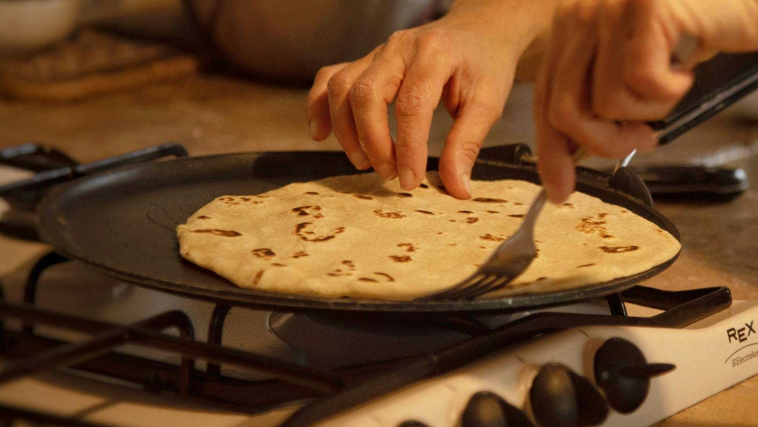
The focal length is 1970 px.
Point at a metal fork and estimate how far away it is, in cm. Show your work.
Position in the image: (521, 239)
Opposite edges: (447, 300), (697, 40)
Size in pixels = sqrt((697 - 447)^2 + (300 - 40)^2) = 361 px
Physical size: about 17.1 cm
Distance from the camera = focal length * physical size / size in pixels = 1970 * 17.1 / 361 = 93.3 cm
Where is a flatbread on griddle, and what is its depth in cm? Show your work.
Position in the image: (409, 238)
Opposite edges: (178, 238), (679, 246)
Size in pixels = sqrt((679 - 178)^2 + (246 - 238)^2) = 501 px
Physical size: about 25.4 cm
Distance from the camera = focal length * physical size / size in pixels = 1970 * 25.4 / 501 = 99.9 cm
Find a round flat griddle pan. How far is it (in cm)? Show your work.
Position in the image: (175, 189)
Opposite edges: (38, 215), (674, 258)
Size in pixels = sqrt((674 - 38)^2 + (258 - 215)^2) = 637 px
Physical size: about 32.7 cm
Distance from the camera = focal length * physical size / size in pixels = 1970 * 32.7 / 637 = 101.1 cm
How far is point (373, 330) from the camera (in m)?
0.996
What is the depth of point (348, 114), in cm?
106.0
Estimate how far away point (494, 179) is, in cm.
111.5
